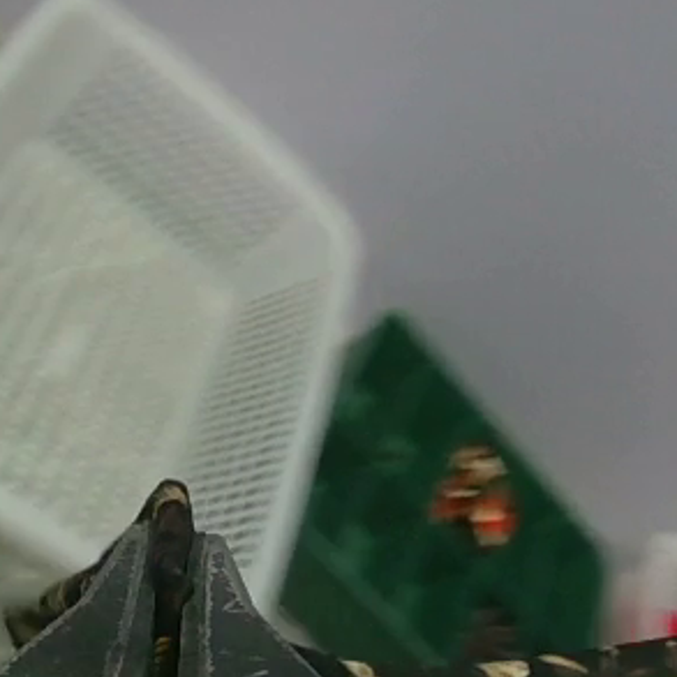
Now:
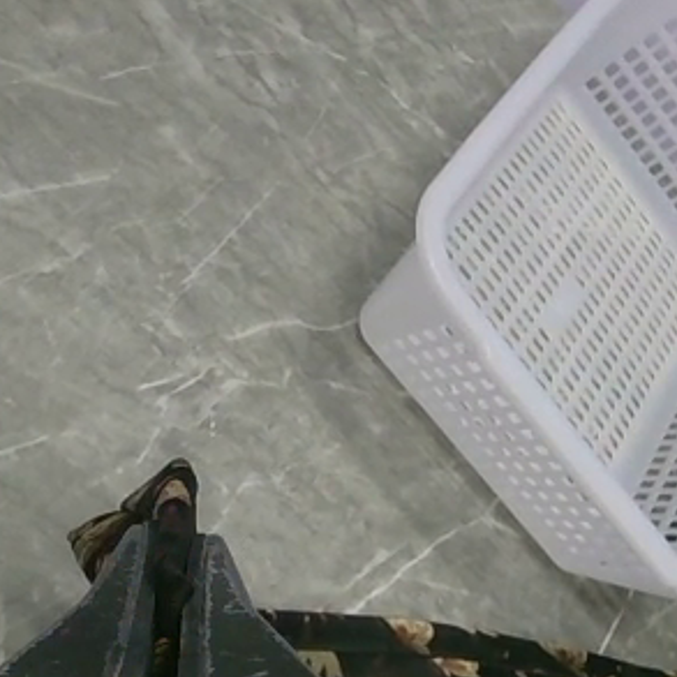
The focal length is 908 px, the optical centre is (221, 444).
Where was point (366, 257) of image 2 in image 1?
out of view
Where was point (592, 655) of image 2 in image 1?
hidden
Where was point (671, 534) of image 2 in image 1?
hidden
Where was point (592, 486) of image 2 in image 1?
[45, 543]
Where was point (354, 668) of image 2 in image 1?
out of view
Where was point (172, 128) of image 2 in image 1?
out of view
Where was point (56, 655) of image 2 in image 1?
on the gripper
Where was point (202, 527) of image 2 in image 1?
out of view
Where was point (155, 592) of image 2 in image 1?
on the gripper
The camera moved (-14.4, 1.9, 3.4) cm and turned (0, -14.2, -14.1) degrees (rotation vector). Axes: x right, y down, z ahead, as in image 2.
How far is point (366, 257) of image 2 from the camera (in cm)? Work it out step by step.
Match in image 1: out of view, so can't triangulate
Estimated depth ~ 49.0 cm
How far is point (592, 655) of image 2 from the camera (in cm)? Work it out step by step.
Match in image 1: hidden, so can't triangulate
Estimated depth ~ 50.7 cm
